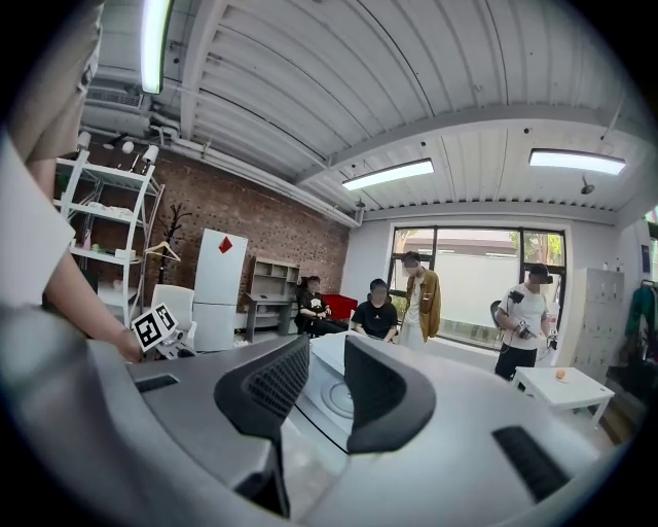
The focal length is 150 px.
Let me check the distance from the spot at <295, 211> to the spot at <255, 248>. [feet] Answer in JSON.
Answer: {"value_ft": 3.6}
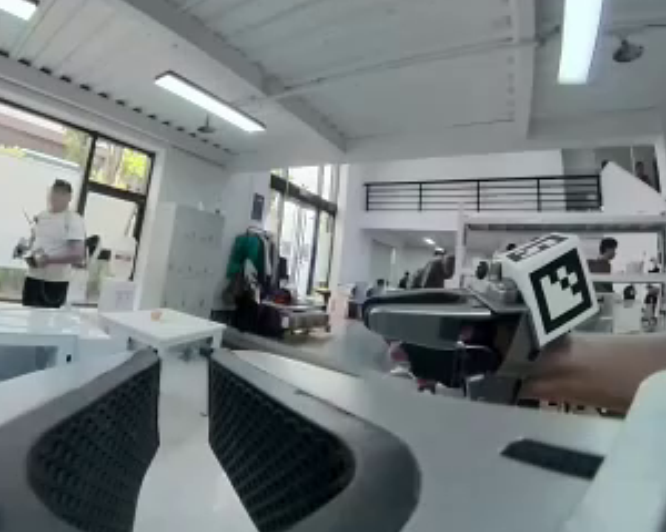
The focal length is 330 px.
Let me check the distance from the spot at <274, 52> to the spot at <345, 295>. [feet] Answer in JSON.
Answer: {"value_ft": 19.8}
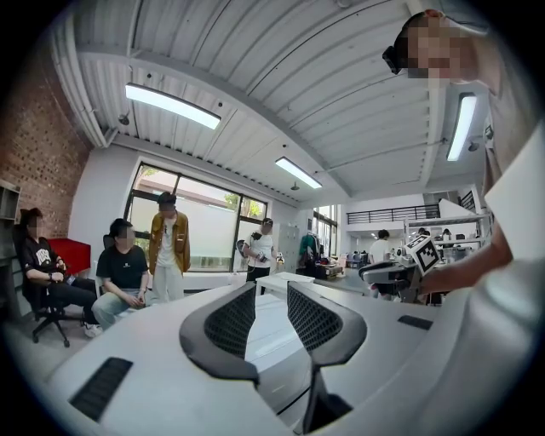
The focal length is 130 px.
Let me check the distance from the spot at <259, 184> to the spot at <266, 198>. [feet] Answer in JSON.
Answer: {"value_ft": 1.9}
